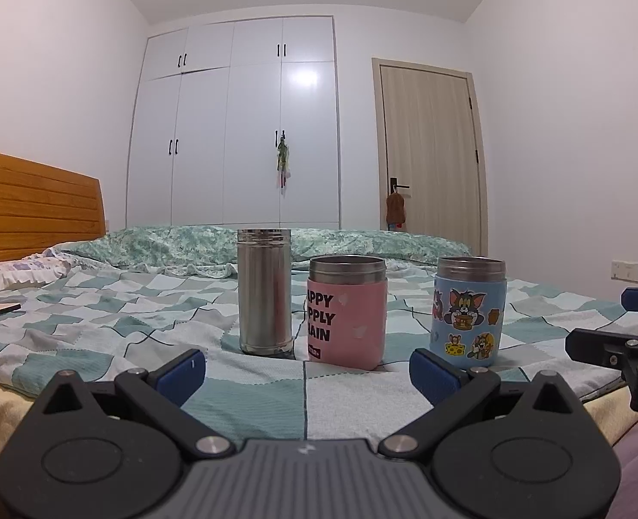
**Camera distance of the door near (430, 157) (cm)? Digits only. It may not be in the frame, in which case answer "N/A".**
245

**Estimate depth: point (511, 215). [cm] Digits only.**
218

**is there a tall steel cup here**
yep

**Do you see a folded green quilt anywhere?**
yep

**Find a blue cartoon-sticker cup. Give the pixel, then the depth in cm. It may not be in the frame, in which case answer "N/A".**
(467, 311), 30 cm

